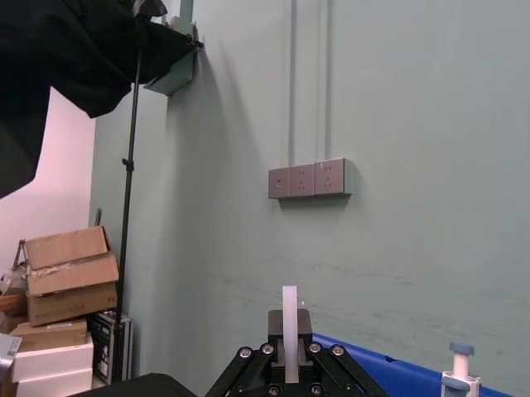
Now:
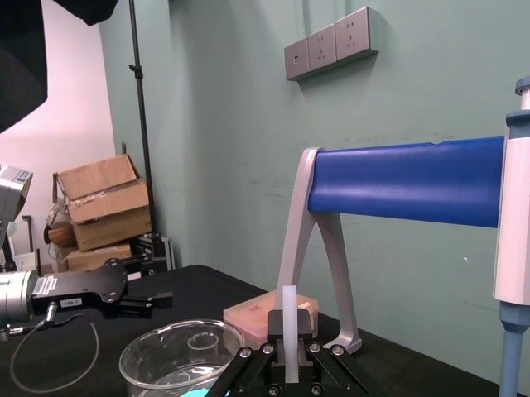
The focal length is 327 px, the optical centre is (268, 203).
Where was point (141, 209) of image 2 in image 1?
[106, 284]
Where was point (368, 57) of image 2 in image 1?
[341, 196]
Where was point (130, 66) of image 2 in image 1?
[123, 160]
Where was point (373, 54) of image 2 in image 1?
[346, 195]
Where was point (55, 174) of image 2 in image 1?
[22, 241]
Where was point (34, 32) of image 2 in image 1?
[37, 119]
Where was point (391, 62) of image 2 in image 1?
[361, 206]
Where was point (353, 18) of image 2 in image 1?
[331, 164]
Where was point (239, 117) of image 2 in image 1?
[220, 217]
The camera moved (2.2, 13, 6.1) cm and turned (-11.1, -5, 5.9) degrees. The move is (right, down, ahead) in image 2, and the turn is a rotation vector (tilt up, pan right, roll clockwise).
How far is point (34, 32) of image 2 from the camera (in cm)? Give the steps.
Same point in image 1: (37, 119)
Lens distortion: small
Corrected for the turn = (37, 119) rotated by (11.1, 5, -5.9) degrees = (54, 78)
Parallax in y = 78 − 32 = 46 px
Pixels from centre = 78 − 203 = -125 px
Depth = (focal length × move down − pixels from centre × move ahead) / parallax = (327 × 13 − (-125) × 6.1) / 46 = (4251 − (-762.5)) / 46 = 5013.5 / 46 = 109.0 cm
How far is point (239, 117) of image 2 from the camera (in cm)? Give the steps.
Same point in image 1: (220, 217)
Lens distortion: small
Corrected for the turn = (220, 217) rotated by (11.1, 5, -5.9) degrees = (247, 157)
Parallax in y = 157 − 117 = 40 px
Pixels from centre = 157 − 203 = -46 px
Depth = (focal length × move down − pixels from centre × move ahead) / parallax = (327 × 13 − (-46) × 6.1) / 40 = (4251 − (-280.6)) / 40 = 4531.6 / 40 = 113.3 cm
